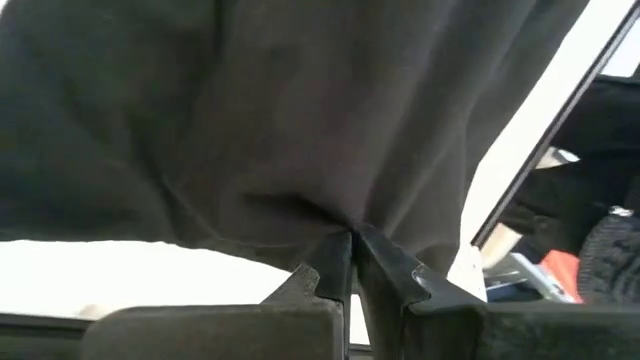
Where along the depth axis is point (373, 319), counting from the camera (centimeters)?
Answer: 8.1 centimeters or so.
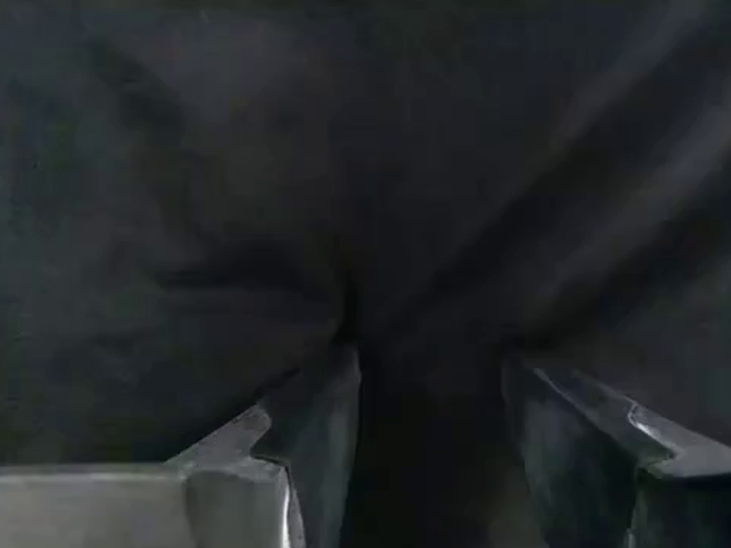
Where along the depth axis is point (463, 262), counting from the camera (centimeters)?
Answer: 11.0 centimeters or so.
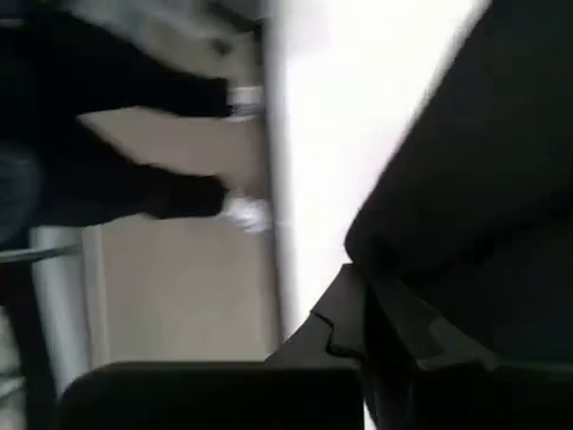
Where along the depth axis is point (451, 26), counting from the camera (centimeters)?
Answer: 21.3 centimeters or so.
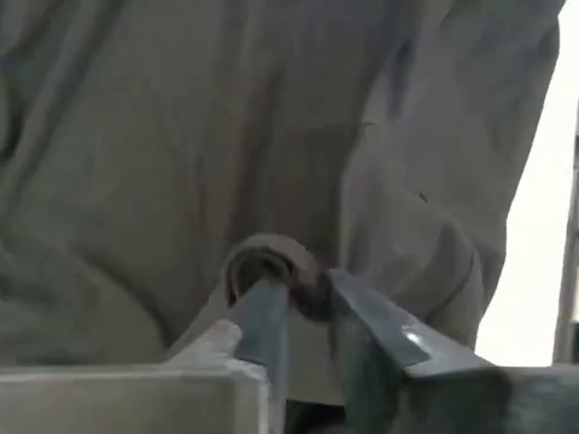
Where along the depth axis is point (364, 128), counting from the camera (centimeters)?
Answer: 27.2 centimeters or so.
